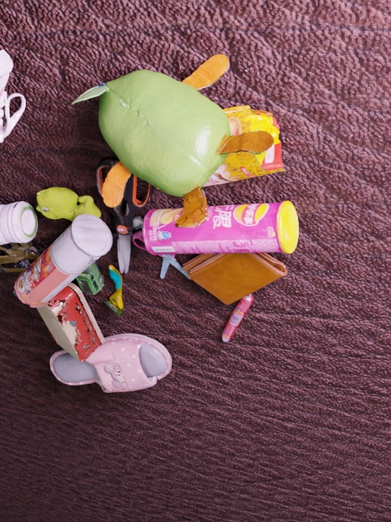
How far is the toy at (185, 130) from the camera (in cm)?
88.6
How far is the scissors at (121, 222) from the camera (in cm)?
112.8
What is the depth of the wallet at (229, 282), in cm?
113.3
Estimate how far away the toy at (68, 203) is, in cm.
116.5
